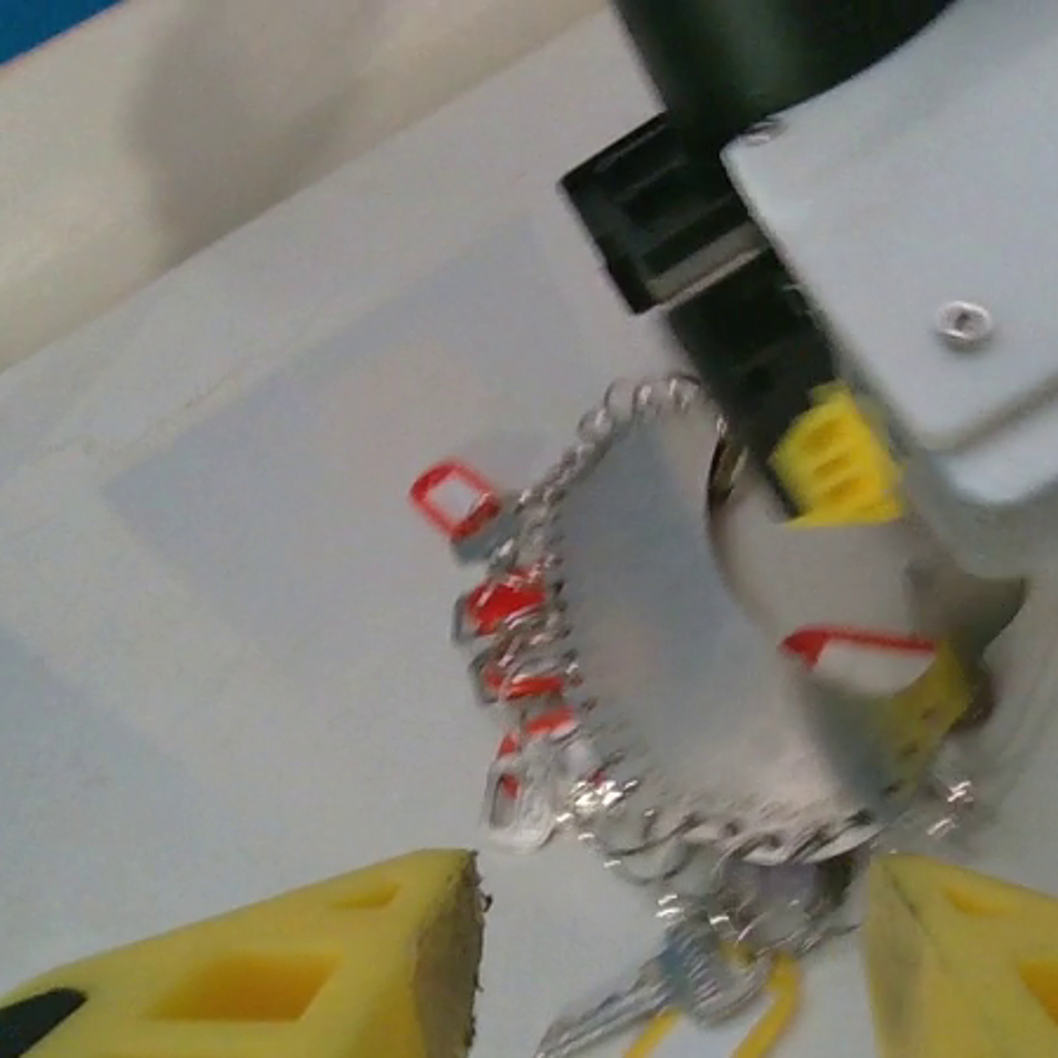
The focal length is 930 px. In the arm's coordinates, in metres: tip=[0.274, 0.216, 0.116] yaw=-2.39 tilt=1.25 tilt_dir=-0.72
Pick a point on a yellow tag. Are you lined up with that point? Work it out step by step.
Yellow tag: pixel (668, 1016)
Spot straight below the gripper: below the image
Offset right in the image: about -0.032 m
Offset up in the image: about 0.023 m
Image right, in the arm's axes = (cos(yaw), sin(yaw)) = (cos(-2.39), sin(-2.39)) = (-0.731, -0.683)
Image up, in the arm's axes = (-sin(yaw), cos(yaw)) = (0.683, -0.731)
Move = offset right * image right + offset up * image up = -0.032 * (-0.731, -0.683) + 0.023 * (0.683, -0.731) = (0.039, 0.005) m
Target = tip + move = (0.274, 0.216) + (0.039, 0.005) = (0.313, 0.221) m
Length of the move = sqrt(0.039^2 + 0.005^2) = 0.039 m
Lined up (within 0.02 m)? 0.039 >= 0.02, so no
